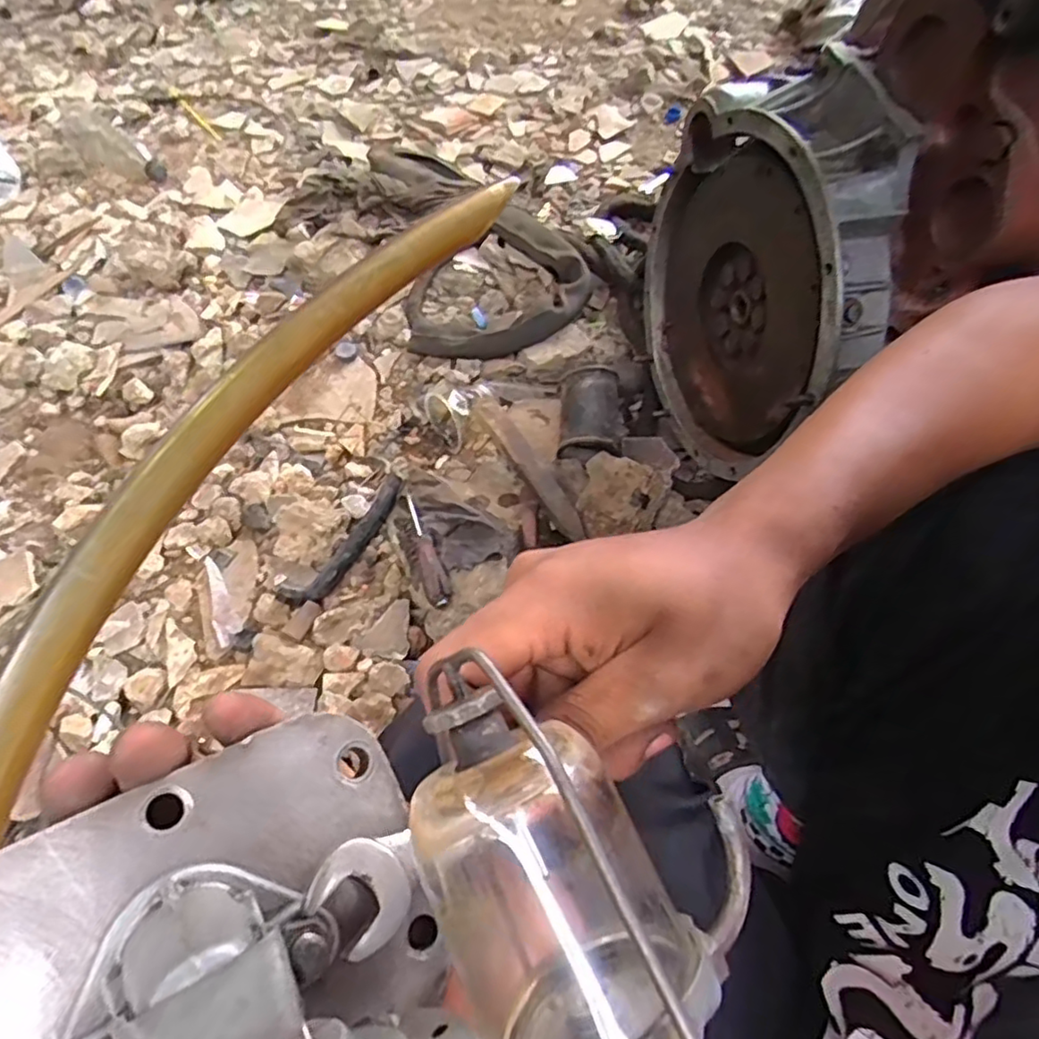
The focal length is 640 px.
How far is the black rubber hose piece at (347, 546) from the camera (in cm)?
81.3
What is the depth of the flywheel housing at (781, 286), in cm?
67.2
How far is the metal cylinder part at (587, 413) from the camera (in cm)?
88.8
